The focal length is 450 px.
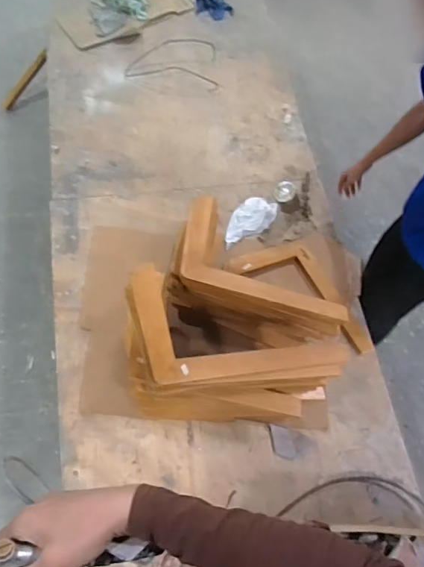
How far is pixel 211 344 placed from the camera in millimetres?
1375

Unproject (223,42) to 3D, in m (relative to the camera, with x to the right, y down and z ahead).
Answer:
(0.040, -0.969, 1.918)

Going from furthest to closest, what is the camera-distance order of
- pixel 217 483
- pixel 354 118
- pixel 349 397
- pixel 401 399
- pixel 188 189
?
pixel 354 118
pixel 401 399
pixel 188 189
pixel 349 397
pixel 217 483

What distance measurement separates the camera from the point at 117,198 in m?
1.567

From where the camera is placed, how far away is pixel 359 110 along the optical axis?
2.166m

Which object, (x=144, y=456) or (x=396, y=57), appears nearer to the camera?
(x=144, y=456)

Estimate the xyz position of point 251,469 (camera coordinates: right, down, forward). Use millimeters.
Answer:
(111, 527, 1222)

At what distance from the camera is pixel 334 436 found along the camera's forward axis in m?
1.256

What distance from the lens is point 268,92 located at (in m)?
1.851

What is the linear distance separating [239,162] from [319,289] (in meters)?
0.576

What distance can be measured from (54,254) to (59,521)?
1212 millimetres

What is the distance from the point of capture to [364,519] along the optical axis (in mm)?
1187

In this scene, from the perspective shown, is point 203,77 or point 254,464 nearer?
point 254,464

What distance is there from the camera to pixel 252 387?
1.092 m

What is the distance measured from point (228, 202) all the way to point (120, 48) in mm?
808

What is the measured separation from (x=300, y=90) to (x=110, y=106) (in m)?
1.113

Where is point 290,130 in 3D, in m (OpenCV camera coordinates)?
(0.294, -0.571, 1.763)

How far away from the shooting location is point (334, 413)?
1311 millimetres

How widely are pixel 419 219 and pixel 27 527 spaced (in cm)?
117.3

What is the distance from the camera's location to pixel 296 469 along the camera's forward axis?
3.960ft

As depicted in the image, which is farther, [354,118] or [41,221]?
[354,118]

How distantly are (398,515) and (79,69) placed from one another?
6.213 feet

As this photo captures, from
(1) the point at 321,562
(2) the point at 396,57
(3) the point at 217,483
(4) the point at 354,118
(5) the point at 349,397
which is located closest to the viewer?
(1) the point at 321,562
